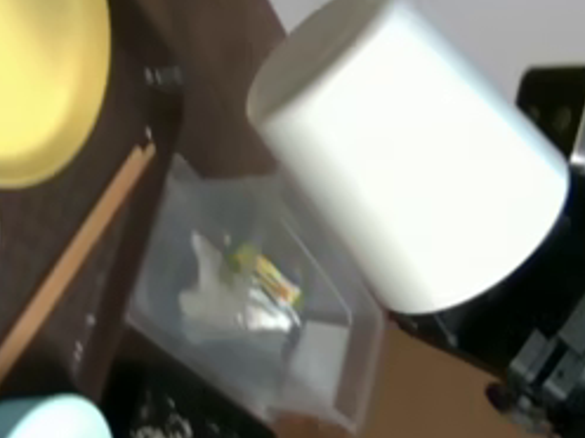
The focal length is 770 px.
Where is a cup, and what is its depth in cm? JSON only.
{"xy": [409, 140], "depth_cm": 22.3}
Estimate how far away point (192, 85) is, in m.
0.630
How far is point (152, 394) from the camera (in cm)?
61.8
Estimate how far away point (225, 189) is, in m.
0.622
